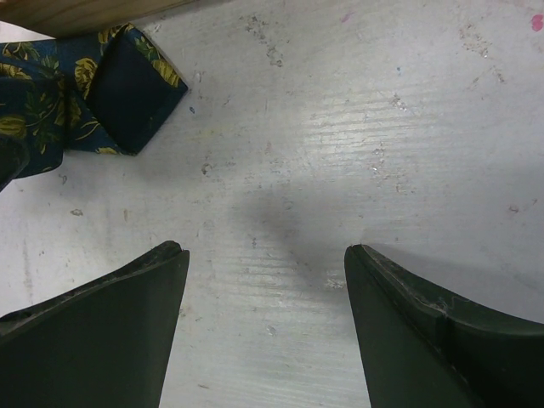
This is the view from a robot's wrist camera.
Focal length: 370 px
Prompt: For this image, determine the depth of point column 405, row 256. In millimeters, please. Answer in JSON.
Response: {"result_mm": 153}

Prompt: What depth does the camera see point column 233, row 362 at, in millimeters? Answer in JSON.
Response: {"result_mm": 194}

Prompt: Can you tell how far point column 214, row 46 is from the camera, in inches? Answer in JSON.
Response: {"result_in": 7.1}

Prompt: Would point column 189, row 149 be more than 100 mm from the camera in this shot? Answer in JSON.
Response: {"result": true}

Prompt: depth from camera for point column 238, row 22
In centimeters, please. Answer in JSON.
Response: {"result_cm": 17.5}

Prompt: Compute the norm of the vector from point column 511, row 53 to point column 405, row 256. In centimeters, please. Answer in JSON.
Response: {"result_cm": 8.5}

